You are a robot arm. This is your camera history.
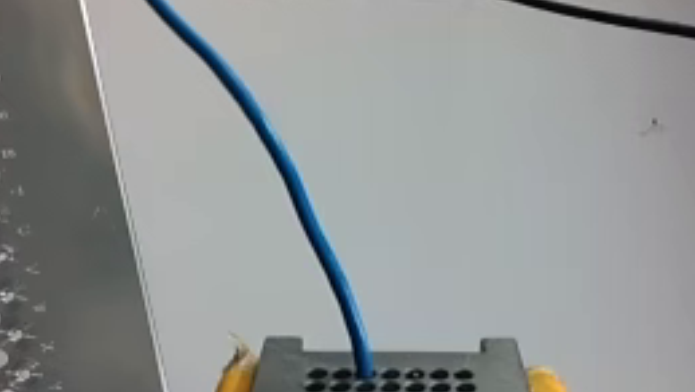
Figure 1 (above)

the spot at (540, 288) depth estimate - 4.1 ft
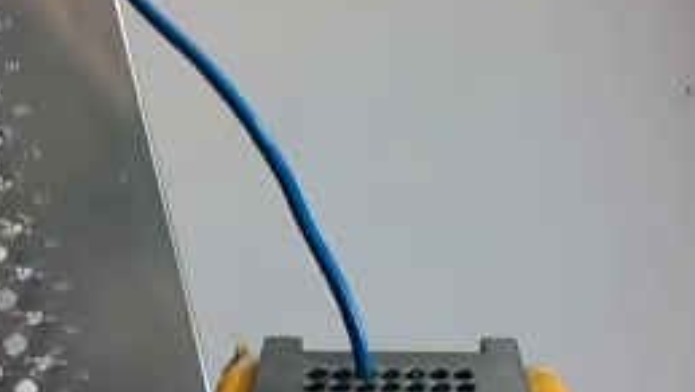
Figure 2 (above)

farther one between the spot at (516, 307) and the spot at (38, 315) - the spot at (516, 307)
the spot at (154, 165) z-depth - 1.2 ft
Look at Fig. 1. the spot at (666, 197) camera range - 4.4 ft
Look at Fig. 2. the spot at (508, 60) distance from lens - 4.0 ft
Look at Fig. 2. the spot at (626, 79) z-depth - 4.2 ft
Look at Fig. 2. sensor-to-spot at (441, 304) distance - 3.7 ft
